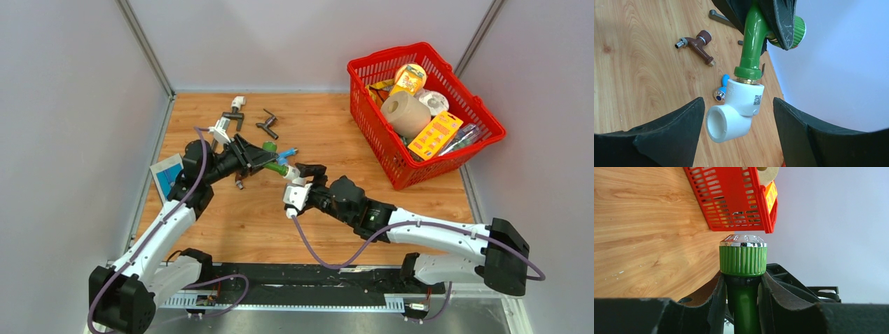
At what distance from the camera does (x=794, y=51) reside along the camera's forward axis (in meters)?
0.660

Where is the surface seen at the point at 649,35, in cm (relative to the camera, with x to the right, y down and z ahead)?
(-20.8, -10.8, 34.1)

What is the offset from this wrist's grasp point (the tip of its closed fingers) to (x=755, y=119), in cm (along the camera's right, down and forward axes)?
(5.7, 10.7, 35.1)

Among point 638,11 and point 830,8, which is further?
point 830,8

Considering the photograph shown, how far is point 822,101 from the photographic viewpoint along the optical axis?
0.605 metres

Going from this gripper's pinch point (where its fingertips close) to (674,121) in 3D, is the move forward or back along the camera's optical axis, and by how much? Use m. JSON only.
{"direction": "back", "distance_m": 0.063}

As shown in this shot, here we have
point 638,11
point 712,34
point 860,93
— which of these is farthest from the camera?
point 860,93

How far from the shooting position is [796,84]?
2.187 ft

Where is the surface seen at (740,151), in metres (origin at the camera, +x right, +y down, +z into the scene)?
(0.001, 0.193, 0.416)

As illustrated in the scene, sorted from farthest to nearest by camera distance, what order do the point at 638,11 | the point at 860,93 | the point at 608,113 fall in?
the point at 860,93 > the point at 638,11 > the point at 608,113

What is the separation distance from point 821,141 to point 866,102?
60.6 centimetres

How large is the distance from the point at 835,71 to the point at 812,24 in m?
0.205

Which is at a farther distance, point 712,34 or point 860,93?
point 860,93

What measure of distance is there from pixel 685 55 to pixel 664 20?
10.1 centimetres

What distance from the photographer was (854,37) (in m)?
0.519

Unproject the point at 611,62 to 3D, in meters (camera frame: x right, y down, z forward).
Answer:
(-0.239, -0.038, 0.274)

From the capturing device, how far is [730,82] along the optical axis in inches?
5.37

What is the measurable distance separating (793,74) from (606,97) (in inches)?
24.92

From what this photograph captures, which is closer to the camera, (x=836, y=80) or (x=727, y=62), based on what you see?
(x=727, y=62)

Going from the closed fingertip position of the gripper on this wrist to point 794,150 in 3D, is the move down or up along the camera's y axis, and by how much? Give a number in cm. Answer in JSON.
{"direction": "down", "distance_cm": 2.5}

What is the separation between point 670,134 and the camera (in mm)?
77

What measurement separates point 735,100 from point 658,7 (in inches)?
14.98

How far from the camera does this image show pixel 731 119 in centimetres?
13.1

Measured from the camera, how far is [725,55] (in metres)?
0.498

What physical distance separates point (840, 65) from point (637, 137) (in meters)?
0.653

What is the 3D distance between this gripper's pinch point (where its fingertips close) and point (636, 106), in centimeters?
23.2

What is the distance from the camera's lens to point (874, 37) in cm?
48.5
